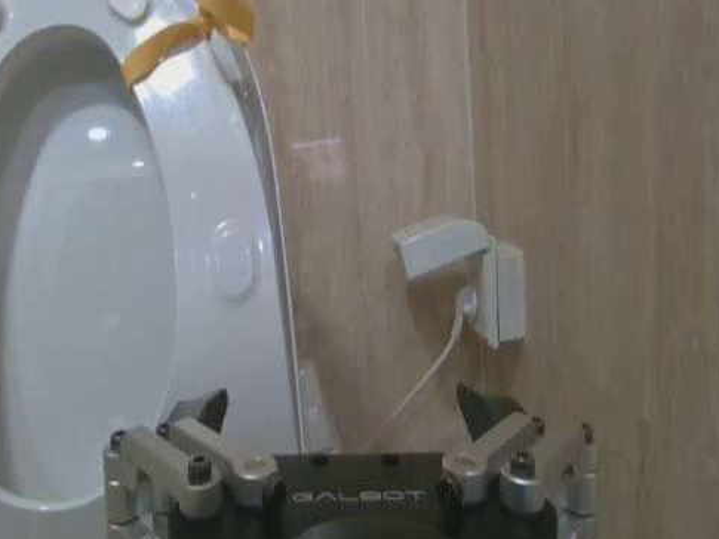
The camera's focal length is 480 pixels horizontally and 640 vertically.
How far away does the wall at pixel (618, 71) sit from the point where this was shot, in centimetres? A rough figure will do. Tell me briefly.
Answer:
Depth: 44 cm.
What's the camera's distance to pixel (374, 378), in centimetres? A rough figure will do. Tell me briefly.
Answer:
70 cm from the camera.
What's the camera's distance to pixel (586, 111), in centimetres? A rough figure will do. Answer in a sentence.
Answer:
Its depth is about 49 cm.
